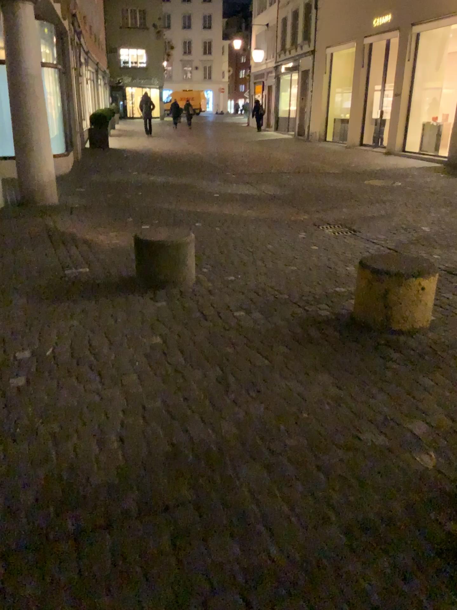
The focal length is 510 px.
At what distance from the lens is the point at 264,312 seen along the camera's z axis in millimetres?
3562

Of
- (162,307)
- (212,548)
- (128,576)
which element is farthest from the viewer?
(162,307)

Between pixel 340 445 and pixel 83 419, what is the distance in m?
1.14

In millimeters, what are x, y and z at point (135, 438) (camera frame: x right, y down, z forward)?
(-390, 595, 2152)

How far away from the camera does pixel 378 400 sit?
97.0 inches

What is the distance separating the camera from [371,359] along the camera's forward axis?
9.51ft

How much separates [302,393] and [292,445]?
0.46 meters

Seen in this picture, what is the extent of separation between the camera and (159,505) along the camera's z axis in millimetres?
1785

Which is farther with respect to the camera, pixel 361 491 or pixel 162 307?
pixel 162 307

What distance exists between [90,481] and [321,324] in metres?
1.94

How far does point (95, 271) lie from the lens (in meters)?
4.41

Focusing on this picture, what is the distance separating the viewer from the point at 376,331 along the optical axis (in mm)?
3275

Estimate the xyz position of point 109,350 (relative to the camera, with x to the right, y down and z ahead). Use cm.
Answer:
(-69, 30, 296)

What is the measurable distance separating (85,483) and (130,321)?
1573 mm

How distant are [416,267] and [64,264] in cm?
302

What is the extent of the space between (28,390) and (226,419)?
1.02 meters

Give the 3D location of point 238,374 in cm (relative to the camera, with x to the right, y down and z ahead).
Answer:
(6, 40, 269)

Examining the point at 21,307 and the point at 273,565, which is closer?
the point at 273,565

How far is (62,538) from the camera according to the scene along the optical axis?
1.64 meters

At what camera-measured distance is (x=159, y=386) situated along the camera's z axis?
8.44ft

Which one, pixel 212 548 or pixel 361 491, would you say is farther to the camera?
pixel 361 491

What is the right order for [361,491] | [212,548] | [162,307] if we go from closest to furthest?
[212,548]
[361,491]
[162,307]

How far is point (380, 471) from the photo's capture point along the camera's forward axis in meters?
1.95
